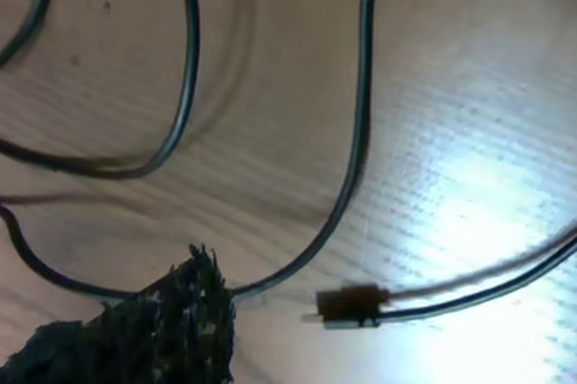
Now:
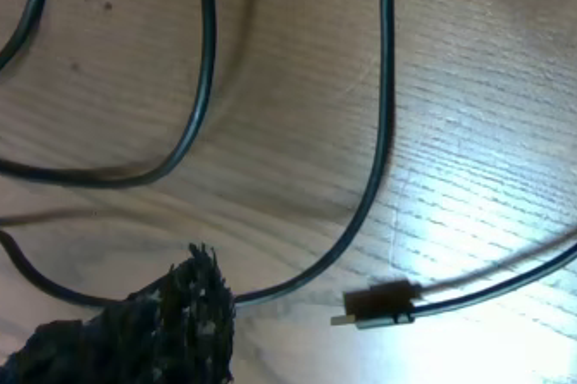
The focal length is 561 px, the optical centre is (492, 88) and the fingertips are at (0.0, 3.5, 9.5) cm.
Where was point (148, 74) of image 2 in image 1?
[143, 73]
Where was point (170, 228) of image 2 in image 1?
[160, 219]
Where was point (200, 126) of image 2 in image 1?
[186, 125]
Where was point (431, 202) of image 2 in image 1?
[402, 213]
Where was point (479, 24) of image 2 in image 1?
[454, 47]
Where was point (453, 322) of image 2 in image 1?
[419, 330]
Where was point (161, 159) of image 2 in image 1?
[151, 153]
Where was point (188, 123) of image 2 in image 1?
[174, 121]
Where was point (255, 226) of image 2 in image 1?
[238, 224]
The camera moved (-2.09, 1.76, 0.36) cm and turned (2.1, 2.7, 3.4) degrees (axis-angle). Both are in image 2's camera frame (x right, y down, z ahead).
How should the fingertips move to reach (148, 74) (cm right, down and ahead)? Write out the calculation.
Match in image 1: (143, 73)
Lens distortion: small
Without the rotation = (143, 73) rotated by (-2.1, -2.7, -3.4) degrees = (105, 116)
Parallax in x = 105 - 148 = -43 px
Pixels from centre = 105 - 492 = -387 px
Depth = (focal length * move right - pixels from centre * move ahead) / parallax = (561 * (-2.09) - (-387) * 0.36) / (-43) = (-1172.49 - (-139.32)) / (-43) = -1033.17 / (-43) = 24.0 cm
Right of the camera: about -14.9 cm
Down from the camera: about -0.6 cm
Offset = (right, down, depth) - fingertips = (-14.9, -0.6, 24.0) - (0.0, 3.5, 9.5) = (-14.9, -4.1, 14.5) cm
Between the fingers? no
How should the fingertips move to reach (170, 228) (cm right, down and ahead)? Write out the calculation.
Match in image 1: (160, 219)
Lens distortion: small
Without the rotation = (160, 219) rotated by (-2.1, -2.7, -3.4) degrees = (129, 266)
Parallax in x = 129 - 170 = -41 px
Pixels from centre = 129 - 492 = -363 px
Depth = (focal length * move right - pixels from centre * move ahead) / parallax = (561 * (-2.09) - (-363) * 0.36) / (-41) = (-1172.49 - (-130.68)) / (-41) = -1041.81 / (-41) = 25.4 cm
Right of the camera = (x - centre x) * depth / focal length = (170 - 492) * 25.4 / 561 = -14.6 cm
Down from the camera = (y - centre y) * depth / focal length = (228 - 88) * 25.4 / 561 = 6.3 cm
Offset = (right, down, depth) - fingertips = (-14.6, 6.3, 25.4) - (0.0, 3.5, 9.5) = (-14.6, 2.8, 15.9) cm
Between the fingers? no
